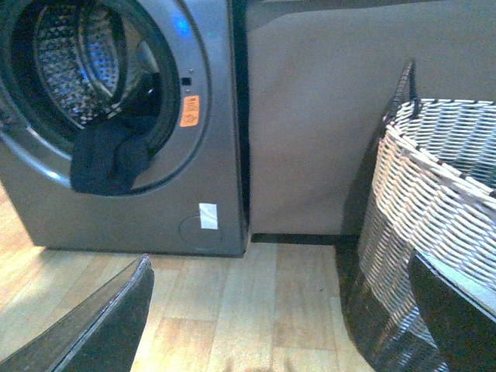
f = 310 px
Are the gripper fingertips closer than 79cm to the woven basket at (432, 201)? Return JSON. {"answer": true}
